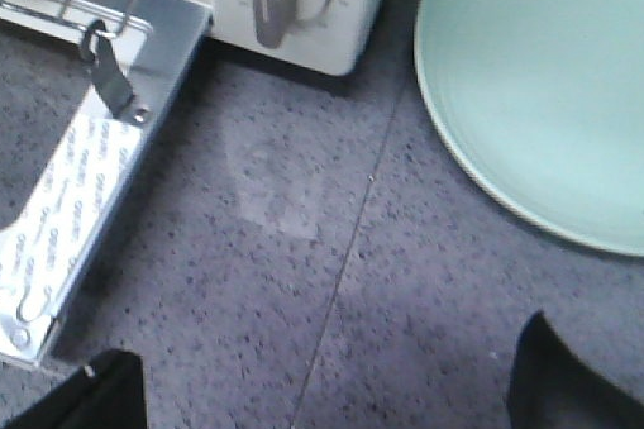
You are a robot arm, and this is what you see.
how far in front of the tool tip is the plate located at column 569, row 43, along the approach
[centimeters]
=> 23.4 centimeters
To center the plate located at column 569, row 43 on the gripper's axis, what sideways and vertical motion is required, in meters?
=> 0.127 meters to the right; 0.043 meters up
